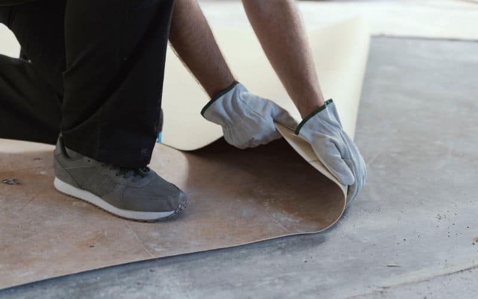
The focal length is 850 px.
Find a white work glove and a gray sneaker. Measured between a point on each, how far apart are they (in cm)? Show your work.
White work glove: at (334, 147), depth ≈ 170.5 cm
Gray sneaker: at (116, 186), depth ≈ 169.1 cm
Difference in the image plane ≈ 44.1 cm
Depth difference = 170.5 − 169.1 = 1.4 cm
Total distance = √(difference in the image plane² + depth difference²) = √(44.1² + 1.4²) = 44.1 cm
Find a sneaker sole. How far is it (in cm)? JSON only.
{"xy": [112, 207], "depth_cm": 168.9}
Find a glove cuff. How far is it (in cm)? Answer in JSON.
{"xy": [312, 115], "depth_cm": 173.0}
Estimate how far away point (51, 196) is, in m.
1.750
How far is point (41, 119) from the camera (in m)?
1.922
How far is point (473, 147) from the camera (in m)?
2.197
